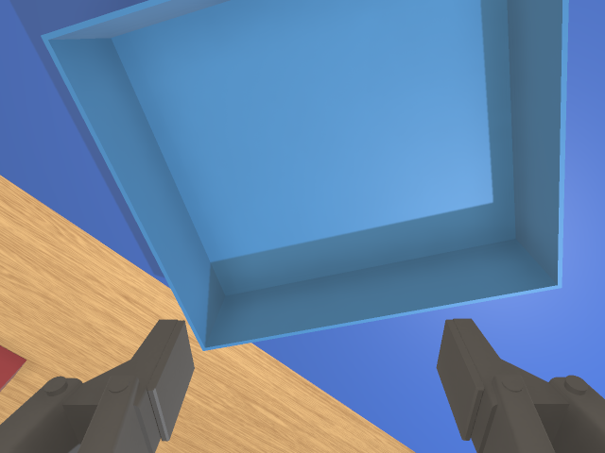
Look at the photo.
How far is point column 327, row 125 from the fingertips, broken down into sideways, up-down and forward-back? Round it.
Right by 1 cm, then up by 2 cm, then forward by 22 cm
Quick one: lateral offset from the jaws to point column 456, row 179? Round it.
Right by 12 cm
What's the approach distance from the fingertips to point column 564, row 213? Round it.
~22 cm
